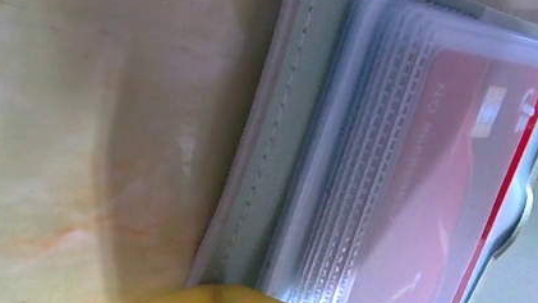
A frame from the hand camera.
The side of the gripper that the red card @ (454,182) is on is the right.
